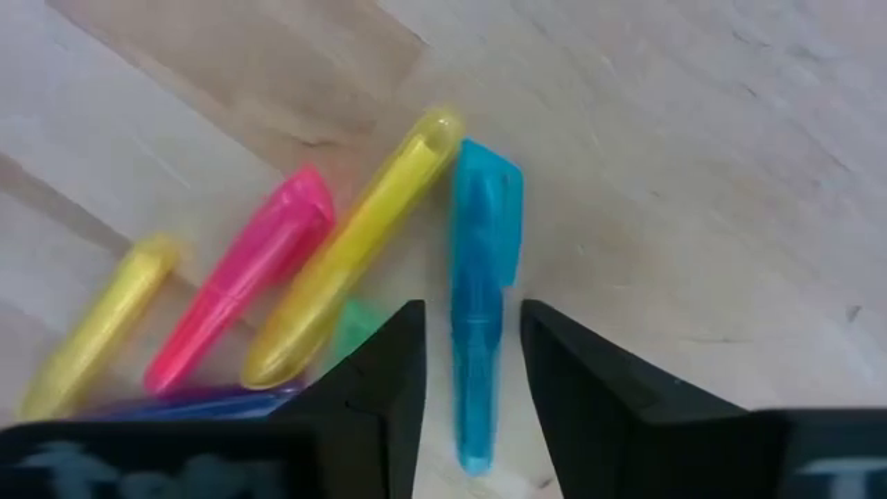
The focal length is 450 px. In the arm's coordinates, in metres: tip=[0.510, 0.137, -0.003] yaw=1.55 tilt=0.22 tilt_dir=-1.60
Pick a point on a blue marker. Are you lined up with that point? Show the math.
Blue marker: at (478, 333)
Where the gripper would land: (485, 323)
Gap right in the picture ≈ -0.001 m
Gap up in the picture ≈ 0.002 m
Picture right, in the arm's axes = (cos(yaw), sin(yaw)) = (cos(1.55), sin(1.55)) = (0.021, 1.000)
Picture up, in the arm's axes = (-sin(yaw), cos(yaw)) = (-1.000, 0.021)
Move = gap right × picture right + gap up × picture up = -0.001 × (0.021, 1.000) + 0.002 × (-1.000, 0.021) = (-0.002, -0.001) m
New position = tip + move = (0.510, 0.137) + (-0.002, -0.001) = (0.508, 0.136) m
Distance to move = √((-0.002)² + (-0.001)²) = 0.002 m
Lined up (within 0.02 m)? 0.002 < 0.02, so yes
